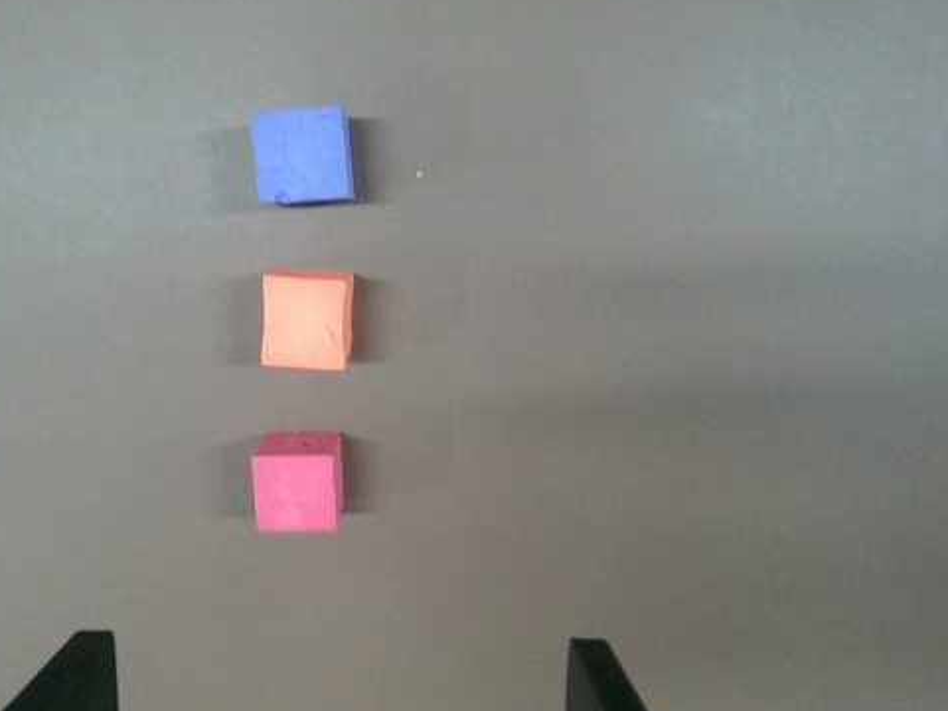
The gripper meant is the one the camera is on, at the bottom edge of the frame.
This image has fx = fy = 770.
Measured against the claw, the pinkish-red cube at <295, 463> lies left.
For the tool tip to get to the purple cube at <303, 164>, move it 48 mm left, 181 mm up and 356 mm forward.
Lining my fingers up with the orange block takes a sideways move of 49 mm left.
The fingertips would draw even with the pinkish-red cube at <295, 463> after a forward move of 387 mm.
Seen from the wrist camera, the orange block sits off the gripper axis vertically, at 90 mm up.
